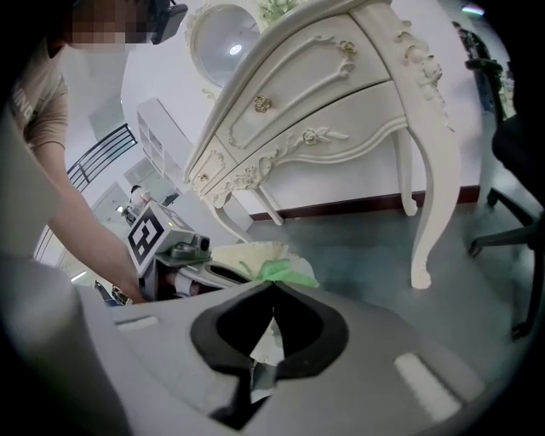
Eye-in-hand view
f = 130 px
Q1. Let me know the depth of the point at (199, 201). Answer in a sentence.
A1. It's about 47.7 in away.

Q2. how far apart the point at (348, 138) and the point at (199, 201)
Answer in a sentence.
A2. It's about 53.5 in.

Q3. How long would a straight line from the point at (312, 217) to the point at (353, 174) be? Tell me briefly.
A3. Approximately 17.7 in.

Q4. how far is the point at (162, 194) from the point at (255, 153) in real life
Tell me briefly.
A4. Approximately 200.9 in.

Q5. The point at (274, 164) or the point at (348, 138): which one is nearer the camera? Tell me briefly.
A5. The point at (348, 138), by the look of it.

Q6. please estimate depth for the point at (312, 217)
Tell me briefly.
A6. 38.3 in, roughly.

